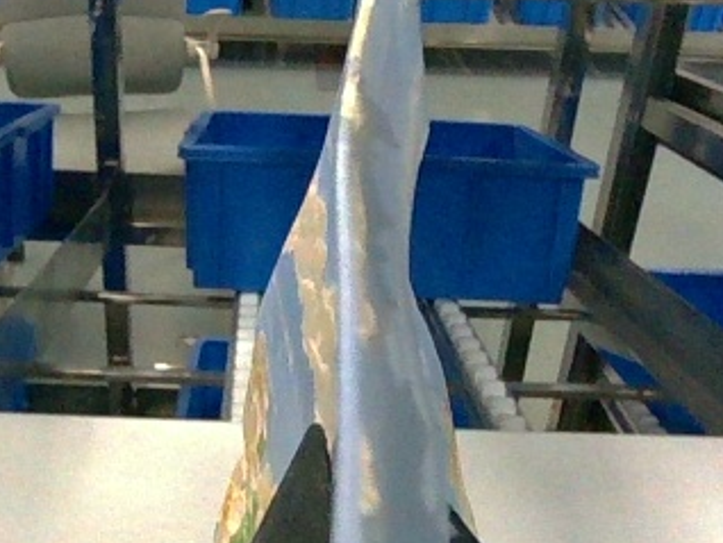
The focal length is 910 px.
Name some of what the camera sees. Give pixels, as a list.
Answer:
- flower gift bag [358, 335]

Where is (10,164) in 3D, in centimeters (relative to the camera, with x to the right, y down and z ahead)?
(-42.6, -13.0, 106.6)

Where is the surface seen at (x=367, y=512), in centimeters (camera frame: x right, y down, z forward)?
(0.0, 2.1, 8.2)

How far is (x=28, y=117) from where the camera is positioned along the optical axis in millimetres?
1166

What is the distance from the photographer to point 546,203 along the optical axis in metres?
1.073

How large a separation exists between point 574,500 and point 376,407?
555 mm

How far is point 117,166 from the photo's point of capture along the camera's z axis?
1298 millimetres

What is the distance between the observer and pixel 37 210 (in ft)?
3.954

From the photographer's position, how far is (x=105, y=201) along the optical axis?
1.256 m

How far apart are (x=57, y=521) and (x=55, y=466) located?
4.7cm

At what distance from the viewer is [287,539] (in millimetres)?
79

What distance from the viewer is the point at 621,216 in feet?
4.432

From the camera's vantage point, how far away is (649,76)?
1.267 m

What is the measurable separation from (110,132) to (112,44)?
0.409 ft
